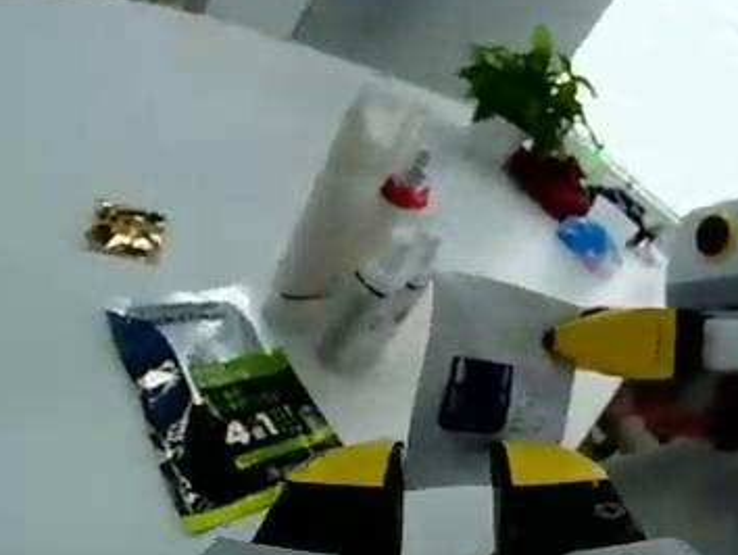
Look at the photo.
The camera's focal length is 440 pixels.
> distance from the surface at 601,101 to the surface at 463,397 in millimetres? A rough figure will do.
2465
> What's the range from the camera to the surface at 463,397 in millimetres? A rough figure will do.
127
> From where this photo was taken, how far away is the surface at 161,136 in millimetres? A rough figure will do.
439
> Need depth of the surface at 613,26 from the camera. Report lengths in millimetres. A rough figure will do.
1891
